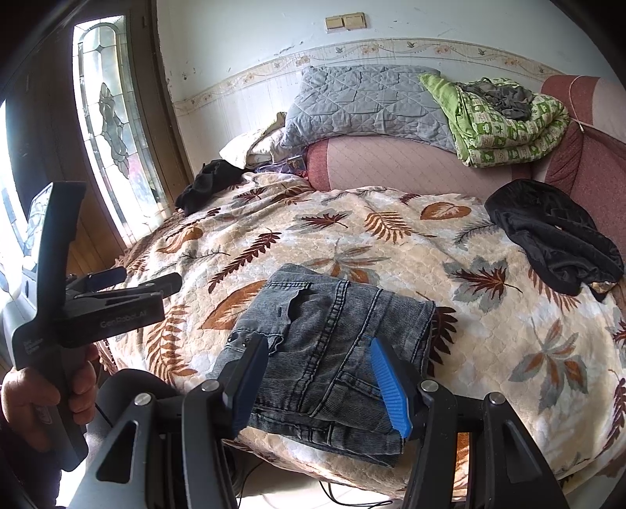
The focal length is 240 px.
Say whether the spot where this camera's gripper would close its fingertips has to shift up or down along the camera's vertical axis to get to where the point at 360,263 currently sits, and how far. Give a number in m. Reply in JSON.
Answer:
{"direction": "up", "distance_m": 0.060}

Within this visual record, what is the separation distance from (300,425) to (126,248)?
1.238m

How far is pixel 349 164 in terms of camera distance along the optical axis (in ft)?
2.402

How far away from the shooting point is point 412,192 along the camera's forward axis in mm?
692

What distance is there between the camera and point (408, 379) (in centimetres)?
8.7

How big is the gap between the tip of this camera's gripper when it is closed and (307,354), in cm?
10.8

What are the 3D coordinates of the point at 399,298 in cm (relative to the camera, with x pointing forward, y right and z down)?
(26.0, 9.3, 2.6)

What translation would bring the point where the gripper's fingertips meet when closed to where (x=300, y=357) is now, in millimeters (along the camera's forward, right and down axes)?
(97, -17, 43)

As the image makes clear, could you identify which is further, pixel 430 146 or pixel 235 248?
pixel 430 146

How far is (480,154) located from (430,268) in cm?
43.0

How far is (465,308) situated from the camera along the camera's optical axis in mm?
306

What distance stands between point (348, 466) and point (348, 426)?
0.062m

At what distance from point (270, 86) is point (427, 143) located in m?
0.794

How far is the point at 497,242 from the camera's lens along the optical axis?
1.319 feet

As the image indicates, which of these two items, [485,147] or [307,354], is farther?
[485,147]

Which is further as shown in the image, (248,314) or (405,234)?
(405,234)

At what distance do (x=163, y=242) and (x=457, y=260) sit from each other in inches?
31.07

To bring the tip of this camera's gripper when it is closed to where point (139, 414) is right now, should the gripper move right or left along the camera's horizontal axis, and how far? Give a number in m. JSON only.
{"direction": "left", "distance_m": 0.062}

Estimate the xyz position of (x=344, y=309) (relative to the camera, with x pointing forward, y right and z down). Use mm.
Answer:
(271, 31, 37)

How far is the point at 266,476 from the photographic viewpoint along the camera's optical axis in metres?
0.466

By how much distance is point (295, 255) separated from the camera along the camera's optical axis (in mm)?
483

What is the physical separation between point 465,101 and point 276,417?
82.2cm

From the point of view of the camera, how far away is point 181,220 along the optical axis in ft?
2.575

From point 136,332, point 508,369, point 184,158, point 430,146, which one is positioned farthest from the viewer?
point 184,158

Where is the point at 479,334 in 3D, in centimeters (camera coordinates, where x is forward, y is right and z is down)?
(26.5, 22.0, 7.8)

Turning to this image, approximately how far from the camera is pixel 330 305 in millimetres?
272

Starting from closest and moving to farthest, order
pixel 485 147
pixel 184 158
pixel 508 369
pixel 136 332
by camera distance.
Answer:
pixel 508 369 → pixel 136 332 → pixel 485 147 → pixel 184 158
